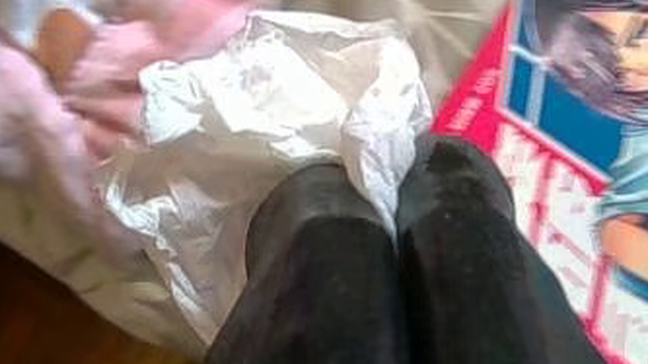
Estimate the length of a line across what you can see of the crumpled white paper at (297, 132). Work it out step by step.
Real span ≈ 4.6 cm
Edges: (135, 230), (417, 60)
Span in the image = √((417 − 135)² + (230 − 60)²) = 329 px
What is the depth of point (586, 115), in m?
0.24
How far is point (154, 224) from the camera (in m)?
0.11
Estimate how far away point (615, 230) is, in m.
0.24
